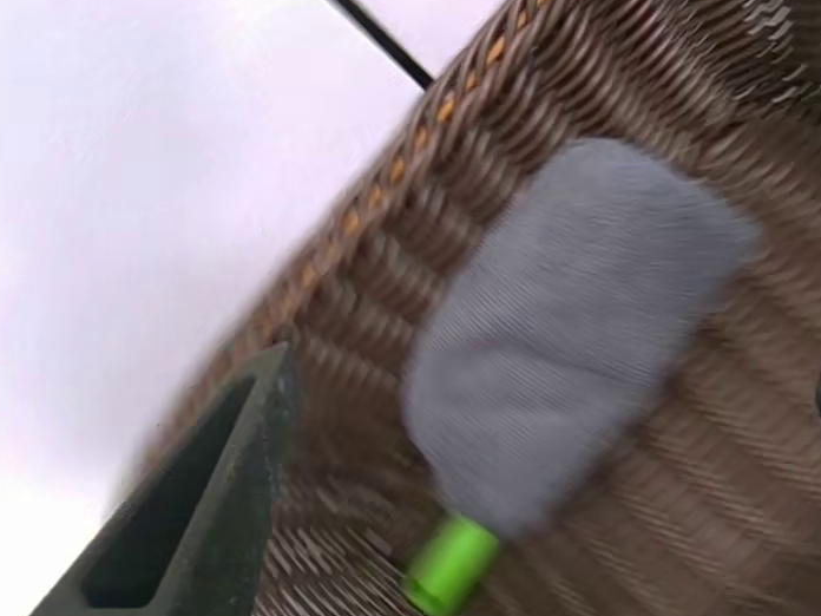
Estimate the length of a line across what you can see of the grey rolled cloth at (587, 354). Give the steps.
True size ≈ 8.4 cm
Opposite edges: (464, 264), (655, 403)
Apparent size = √((655 - 464)² + (403 - 264)²) = 236 px
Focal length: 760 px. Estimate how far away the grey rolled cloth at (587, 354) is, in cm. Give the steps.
Distance from the camera = focal length · true size / apparent size = 760 · 8.4 / 236 = 27.1 cm
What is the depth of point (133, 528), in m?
0.087
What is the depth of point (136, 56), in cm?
35.6
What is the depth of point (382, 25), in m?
0.348
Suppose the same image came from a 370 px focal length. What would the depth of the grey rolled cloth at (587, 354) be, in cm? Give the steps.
Distance from the camera = focal length · true size / apparent size = 370 · 8.4 / 236 = 13.2 cm
